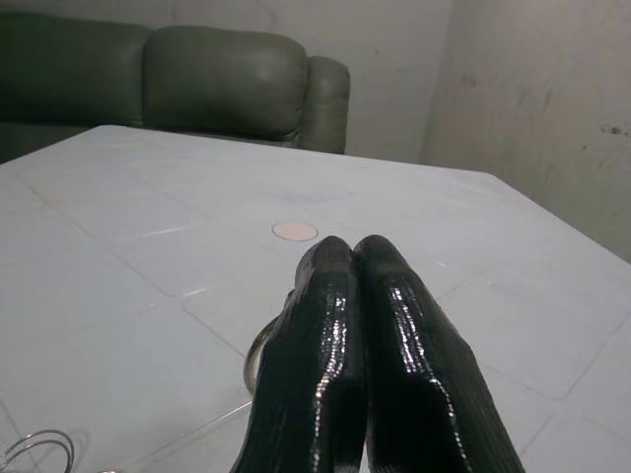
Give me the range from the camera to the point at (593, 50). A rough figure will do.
Seen from the camera, the point at (593, 50) lies at a depth of 82 centimeters.
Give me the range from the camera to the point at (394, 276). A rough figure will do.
Seen from the camera, the point at (394, 276) lies at a depth of 7 centimeters.
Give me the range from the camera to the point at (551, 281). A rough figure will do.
Seen from the camera, the point at (551, 281) lies at a depth of 38 centimeters.
